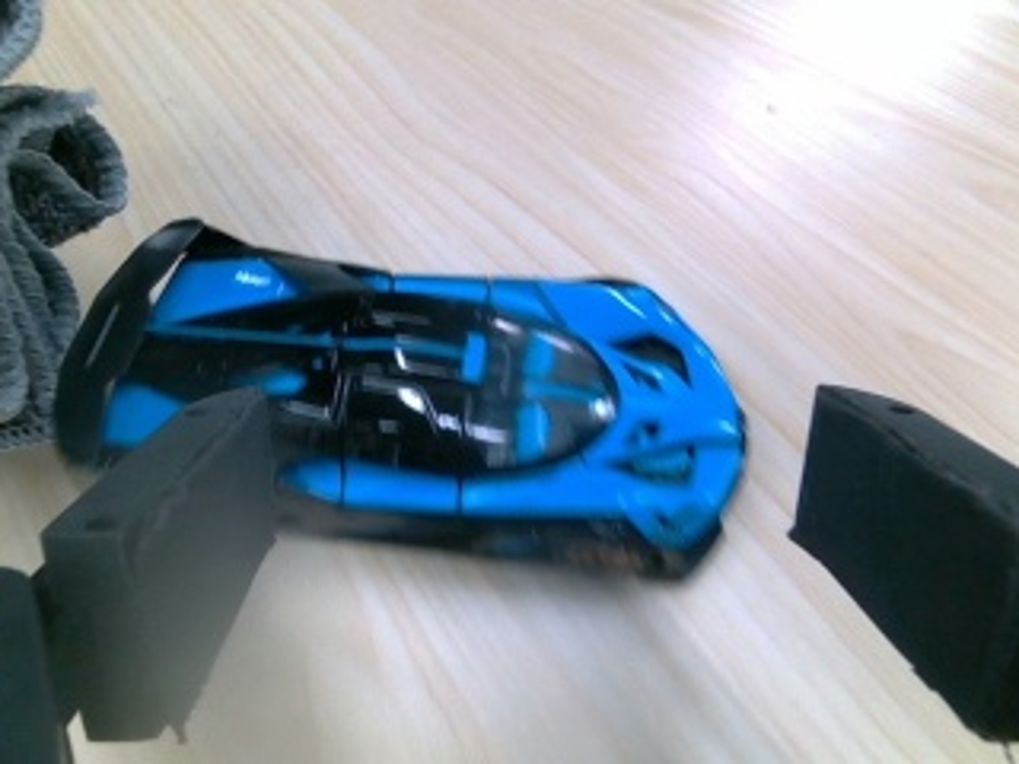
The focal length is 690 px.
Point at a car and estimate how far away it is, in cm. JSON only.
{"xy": [514, 418], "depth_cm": 14.9}
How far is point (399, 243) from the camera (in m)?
0.21
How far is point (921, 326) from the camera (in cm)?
19.0
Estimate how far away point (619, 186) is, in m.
0.22
